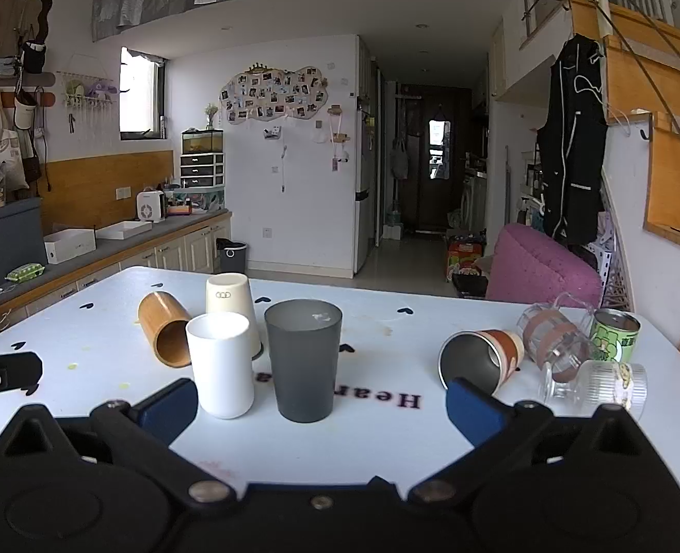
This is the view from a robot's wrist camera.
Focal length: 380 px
**Okay, the green can at pixel (615,336) versus the point at (374,167): which one's closer to the camera? Answer in a sentence.**
It looks like the green can at pixel (615,336) is nearer.

**What's the distance to the point at (158,0) from the camera position? Answer in a sentence.**
It's 5.4 ft away.

**Which of these two is further from the camera: the point at (189,53), the point at (154,368)? Answer in a sentence.**
It's the point at (189,53).

